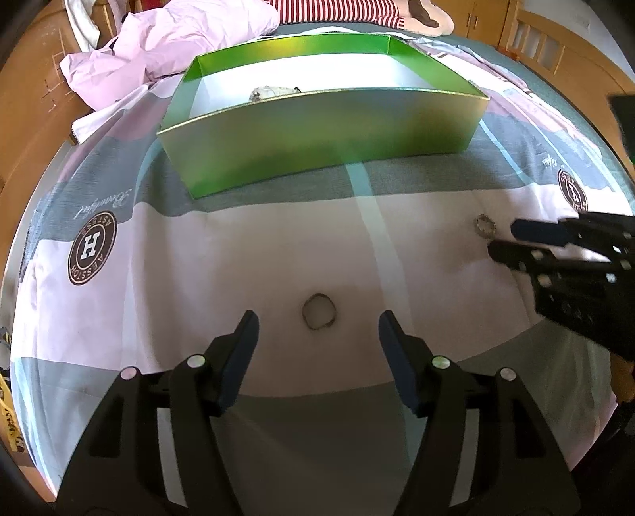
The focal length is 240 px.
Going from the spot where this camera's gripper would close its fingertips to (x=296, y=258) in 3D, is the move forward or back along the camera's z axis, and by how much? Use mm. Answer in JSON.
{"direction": "forward", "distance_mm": 28}

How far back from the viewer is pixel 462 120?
0.171 meters

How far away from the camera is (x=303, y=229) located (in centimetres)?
16.8

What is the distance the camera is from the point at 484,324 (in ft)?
0.437

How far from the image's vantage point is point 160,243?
0.518 feet

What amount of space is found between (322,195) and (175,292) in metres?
0.128

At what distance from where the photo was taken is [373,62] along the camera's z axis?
0.275 meters

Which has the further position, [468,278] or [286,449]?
[468,278]

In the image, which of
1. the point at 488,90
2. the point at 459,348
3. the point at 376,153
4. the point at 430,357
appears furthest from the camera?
the point at 488,90

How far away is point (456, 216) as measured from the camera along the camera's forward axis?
17.4 cm

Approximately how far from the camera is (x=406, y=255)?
159 millimetres

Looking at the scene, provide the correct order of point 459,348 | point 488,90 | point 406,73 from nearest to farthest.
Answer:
point 459,348 < point 406,73 < point 488,90

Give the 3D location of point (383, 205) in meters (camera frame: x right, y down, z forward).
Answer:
(0.050, -0.036, 0.178)

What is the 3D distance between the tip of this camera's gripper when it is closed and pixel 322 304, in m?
0.014

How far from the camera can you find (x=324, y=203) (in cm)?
17.9

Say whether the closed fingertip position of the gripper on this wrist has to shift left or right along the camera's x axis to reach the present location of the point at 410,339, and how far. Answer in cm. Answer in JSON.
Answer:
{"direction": "right", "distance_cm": 3.7}

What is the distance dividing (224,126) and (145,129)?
23.3 cm

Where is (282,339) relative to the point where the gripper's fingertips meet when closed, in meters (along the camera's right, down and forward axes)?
(-0.020, 0.016, 0.003)

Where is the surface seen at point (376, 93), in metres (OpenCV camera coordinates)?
(0.040, -0.109, 0.139)

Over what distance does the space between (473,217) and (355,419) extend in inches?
6.93

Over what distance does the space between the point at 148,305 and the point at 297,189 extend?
137 millimetres

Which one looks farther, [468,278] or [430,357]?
[468,278]

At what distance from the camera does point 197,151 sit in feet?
0.472

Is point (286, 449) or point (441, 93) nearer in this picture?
point (286, 449)

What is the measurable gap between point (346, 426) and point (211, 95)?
0.379 m

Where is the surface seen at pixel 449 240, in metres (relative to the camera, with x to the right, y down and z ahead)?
(0.098, -0.009, 0.164)

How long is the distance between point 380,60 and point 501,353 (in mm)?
389
